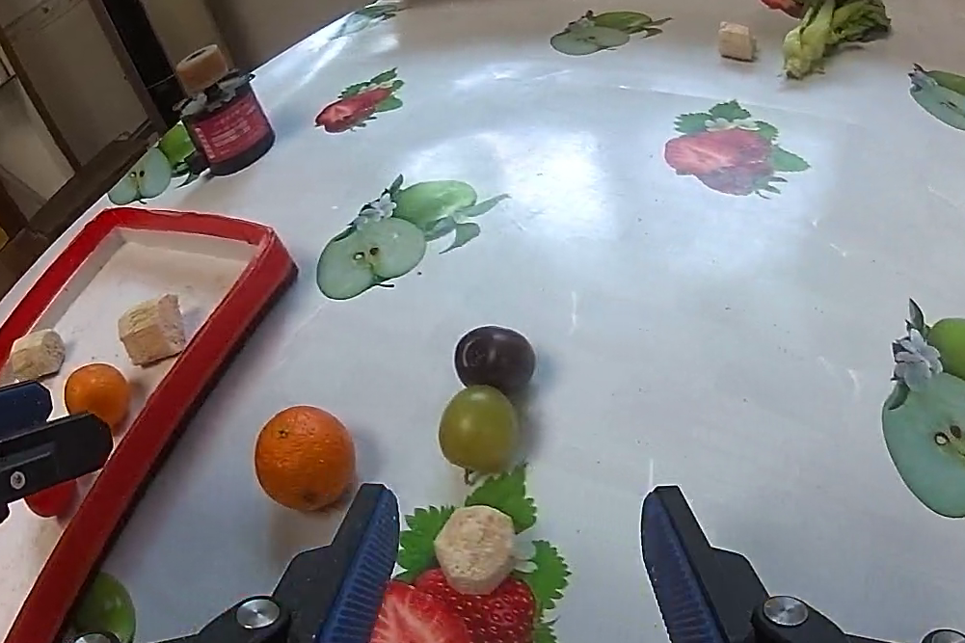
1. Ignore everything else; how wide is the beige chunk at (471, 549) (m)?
0.024
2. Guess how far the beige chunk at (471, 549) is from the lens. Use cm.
16.2
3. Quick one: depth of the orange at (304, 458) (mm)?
183
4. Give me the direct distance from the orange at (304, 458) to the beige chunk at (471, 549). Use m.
0.064
